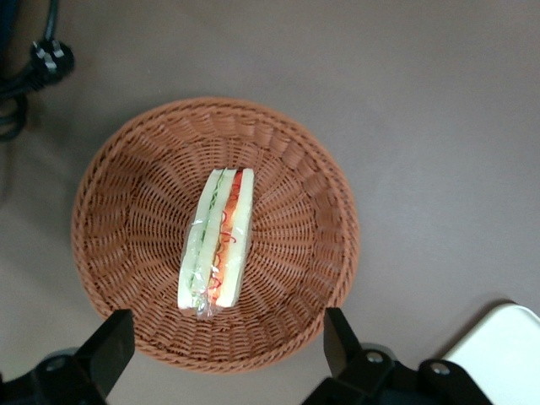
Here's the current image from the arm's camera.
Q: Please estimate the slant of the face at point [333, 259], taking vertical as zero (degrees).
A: 30 degrees
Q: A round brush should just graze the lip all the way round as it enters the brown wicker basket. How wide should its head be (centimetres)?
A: 27.2 centimetres
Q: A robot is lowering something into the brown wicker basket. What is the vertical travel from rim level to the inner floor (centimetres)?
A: 4.4 centimetres
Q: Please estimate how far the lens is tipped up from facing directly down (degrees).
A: 9 degrees
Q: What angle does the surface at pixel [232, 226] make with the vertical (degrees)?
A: 49 degrees
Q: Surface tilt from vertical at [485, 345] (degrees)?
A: 90 degrees
